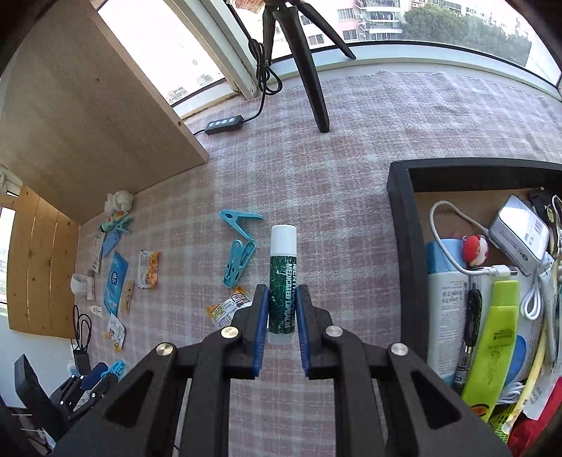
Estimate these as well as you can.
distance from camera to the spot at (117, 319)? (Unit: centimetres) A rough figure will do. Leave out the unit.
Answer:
30
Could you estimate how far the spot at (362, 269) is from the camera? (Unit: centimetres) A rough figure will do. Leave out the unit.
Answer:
19
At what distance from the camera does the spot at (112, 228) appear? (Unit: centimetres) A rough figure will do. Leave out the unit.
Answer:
35
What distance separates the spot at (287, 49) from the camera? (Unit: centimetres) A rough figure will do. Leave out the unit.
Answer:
26
